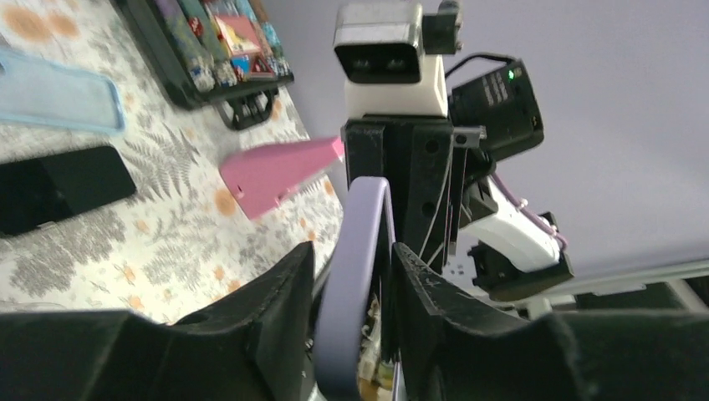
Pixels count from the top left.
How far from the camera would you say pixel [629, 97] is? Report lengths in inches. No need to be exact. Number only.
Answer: 27
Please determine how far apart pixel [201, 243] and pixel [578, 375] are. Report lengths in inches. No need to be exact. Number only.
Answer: 22
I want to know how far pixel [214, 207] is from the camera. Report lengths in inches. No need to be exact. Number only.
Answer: 22
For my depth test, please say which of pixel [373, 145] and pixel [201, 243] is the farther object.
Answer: pixel [201, 243]
